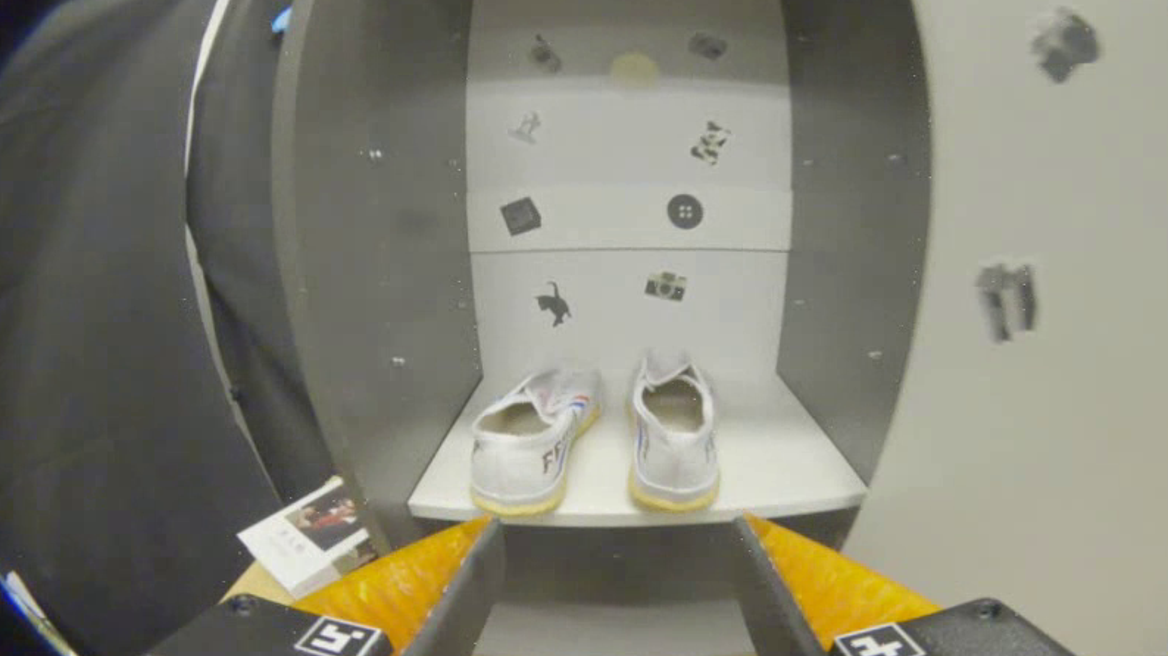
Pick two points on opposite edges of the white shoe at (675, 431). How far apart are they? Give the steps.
True size ≈ 5.1 cm
Endpoints: (637, 431), (712, 432)
Size in the image = √((712 − 637)² + (432 − 431)²) = 75 px
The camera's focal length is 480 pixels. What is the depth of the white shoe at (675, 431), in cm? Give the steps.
Depth = focal length × true size / size in the image = 480 × 5.1 / 75 = 32.6 cm
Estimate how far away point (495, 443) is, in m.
0.292
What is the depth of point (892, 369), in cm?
29.5
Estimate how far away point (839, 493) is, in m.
0.321
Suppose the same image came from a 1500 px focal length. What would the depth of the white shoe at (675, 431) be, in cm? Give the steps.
Depth = focal length × true size / size in the image = 1500 × 5.1 / 75 = 102.0 cm
